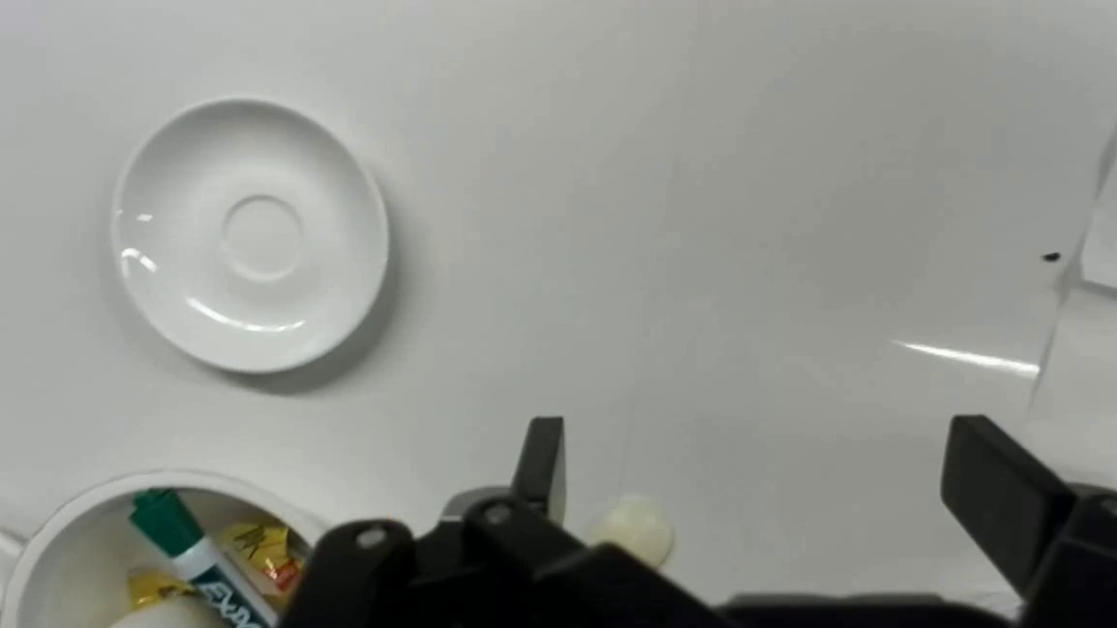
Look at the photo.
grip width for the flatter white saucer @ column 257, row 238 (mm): 119
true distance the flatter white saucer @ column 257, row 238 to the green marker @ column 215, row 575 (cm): 15.5
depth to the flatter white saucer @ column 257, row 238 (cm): 33.6
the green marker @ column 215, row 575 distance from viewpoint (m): 0.315
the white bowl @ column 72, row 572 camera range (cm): 30.6
